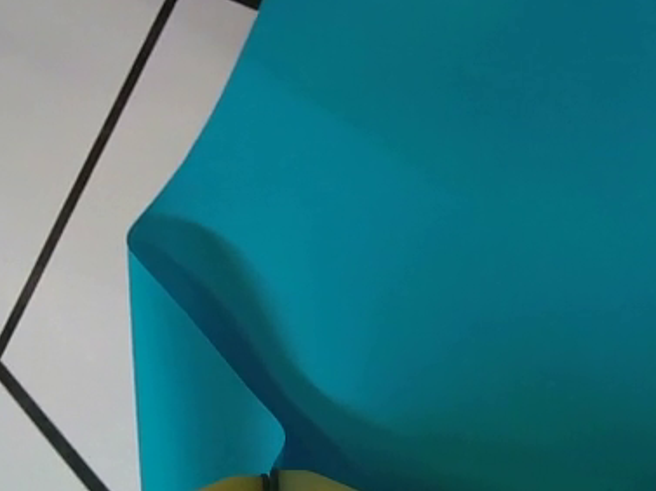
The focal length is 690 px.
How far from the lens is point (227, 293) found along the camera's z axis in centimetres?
12.5

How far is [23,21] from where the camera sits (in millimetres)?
172

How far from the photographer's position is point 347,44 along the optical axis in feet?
0.402

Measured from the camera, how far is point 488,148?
0.106m

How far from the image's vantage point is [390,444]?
105 millimetres

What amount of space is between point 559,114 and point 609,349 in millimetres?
33

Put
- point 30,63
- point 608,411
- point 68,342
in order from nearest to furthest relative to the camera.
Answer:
1. point 608,411
2. point 68,342
3. point 30,63

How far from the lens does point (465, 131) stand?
4.28 inches

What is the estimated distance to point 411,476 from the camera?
10.3cm

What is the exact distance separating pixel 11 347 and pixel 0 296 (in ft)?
0.044

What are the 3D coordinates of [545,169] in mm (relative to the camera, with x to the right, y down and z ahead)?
(31, -11, 101)

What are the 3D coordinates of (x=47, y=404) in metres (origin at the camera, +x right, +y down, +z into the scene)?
(-0.062, 0.035, 0.145)

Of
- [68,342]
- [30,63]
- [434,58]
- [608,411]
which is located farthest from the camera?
[30,63]

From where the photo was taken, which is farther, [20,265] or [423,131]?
[20,265]

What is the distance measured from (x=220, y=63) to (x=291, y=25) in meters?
0.017

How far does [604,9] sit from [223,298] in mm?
76

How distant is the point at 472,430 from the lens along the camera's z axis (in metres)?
0.100

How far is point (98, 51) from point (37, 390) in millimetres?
79

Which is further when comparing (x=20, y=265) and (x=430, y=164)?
(x=20, y=265)

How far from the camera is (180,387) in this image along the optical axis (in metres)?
0.126

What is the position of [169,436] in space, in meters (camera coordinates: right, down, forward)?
(-0.030, 0.036, 0.125)

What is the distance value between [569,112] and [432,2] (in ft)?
0.101

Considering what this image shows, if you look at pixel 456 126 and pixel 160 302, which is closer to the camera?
pixel 456 126
